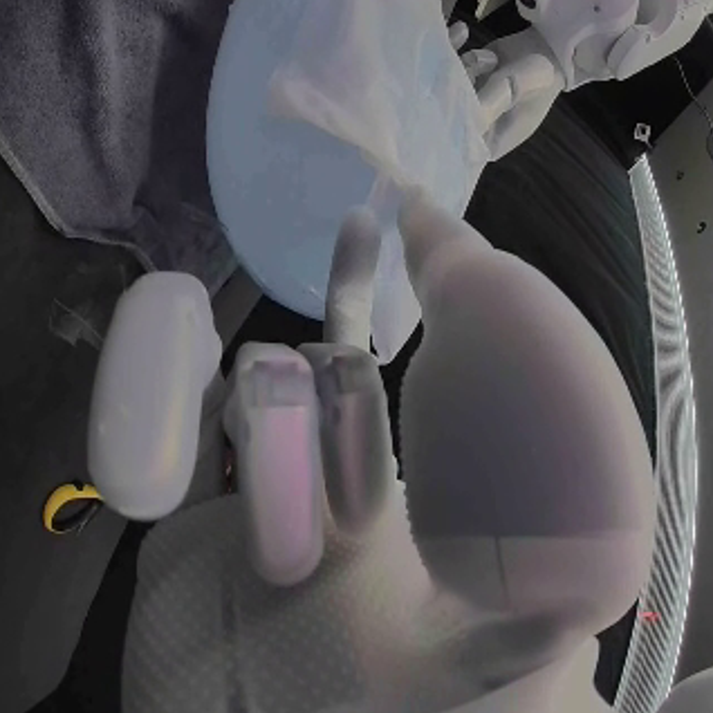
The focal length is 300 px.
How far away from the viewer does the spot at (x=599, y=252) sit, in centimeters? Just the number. 114.1
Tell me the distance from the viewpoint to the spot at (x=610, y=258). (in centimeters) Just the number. 115.4
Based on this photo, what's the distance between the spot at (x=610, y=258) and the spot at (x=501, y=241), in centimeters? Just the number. 76.0
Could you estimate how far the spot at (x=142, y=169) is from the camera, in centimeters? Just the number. 13.1
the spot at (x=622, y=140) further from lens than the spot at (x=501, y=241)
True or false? true
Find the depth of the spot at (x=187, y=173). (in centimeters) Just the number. 18.0
